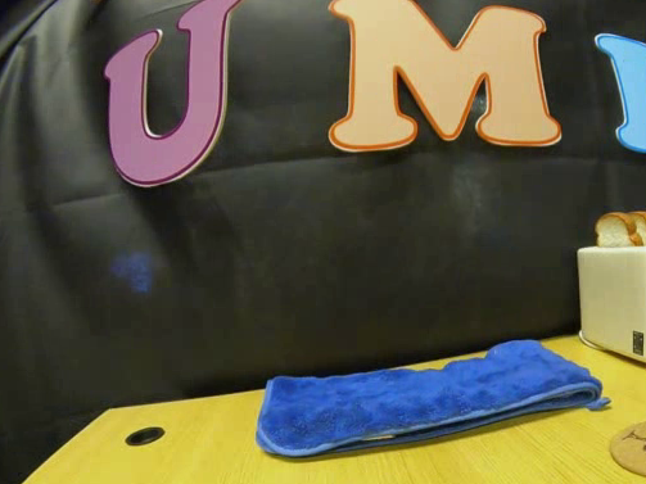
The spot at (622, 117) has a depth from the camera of 53 cm.
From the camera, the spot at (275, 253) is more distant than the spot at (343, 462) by 27 cm.
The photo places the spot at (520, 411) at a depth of 30 cm.
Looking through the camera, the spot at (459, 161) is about 55 cm away.
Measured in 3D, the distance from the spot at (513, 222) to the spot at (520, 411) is 33 cm.
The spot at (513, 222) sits 54 cm from the camera.
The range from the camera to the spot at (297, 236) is 56 cm.
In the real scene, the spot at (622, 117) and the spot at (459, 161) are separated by 31 cm, point to point.
